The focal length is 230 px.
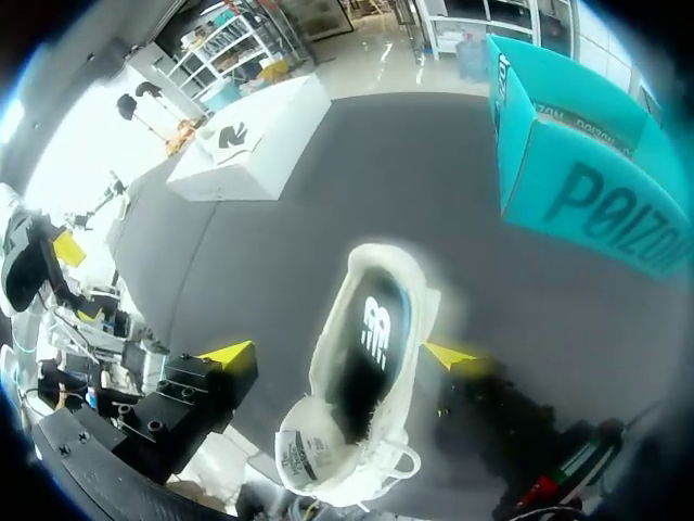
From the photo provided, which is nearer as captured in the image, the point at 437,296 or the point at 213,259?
the point at 437,296

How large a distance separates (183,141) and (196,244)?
181.53 inches

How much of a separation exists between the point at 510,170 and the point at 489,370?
227mm

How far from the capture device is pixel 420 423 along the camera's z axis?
0.192 m

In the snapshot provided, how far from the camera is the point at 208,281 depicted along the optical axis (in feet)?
1.279

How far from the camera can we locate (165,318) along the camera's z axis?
425 millimetres

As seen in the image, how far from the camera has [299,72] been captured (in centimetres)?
228.8

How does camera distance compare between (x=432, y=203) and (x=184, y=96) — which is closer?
(x=432, y=203)

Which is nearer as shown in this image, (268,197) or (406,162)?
(406,162)

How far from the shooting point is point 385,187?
0.308 meters

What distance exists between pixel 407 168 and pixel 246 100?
0.483 metres

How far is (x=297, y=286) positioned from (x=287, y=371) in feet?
0.385

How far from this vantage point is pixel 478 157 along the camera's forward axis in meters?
0.266

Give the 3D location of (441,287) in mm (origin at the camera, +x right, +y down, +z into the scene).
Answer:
(113, 26, 236)

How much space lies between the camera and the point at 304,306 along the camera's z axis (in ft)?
0.962

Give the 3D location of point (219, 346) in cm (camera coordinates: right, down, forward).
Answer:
(-20.2, 14.0, 32.9)

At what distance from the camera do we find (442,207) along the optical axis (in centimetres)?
26.6
